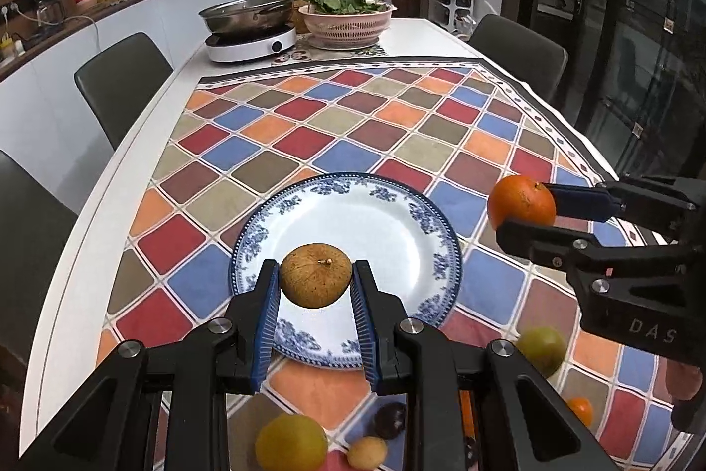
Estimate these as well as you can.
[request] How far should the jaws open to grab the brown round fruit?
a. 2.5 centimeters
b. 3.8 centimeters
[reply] a. 2.5 centimeters
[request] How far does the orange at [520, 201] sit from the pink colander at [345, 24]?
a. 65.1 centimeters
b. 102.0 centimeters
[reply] a. 65.1 centimeters
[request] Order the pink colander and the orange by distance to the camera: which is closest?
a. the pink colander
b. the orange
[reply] b. the orange
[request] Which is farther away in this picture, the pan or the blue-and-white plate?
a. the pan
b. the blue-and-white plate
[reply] a. the pan
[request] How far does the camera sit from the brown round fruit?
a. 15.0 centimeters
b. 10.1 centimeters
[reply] b. 10.1 centimeters
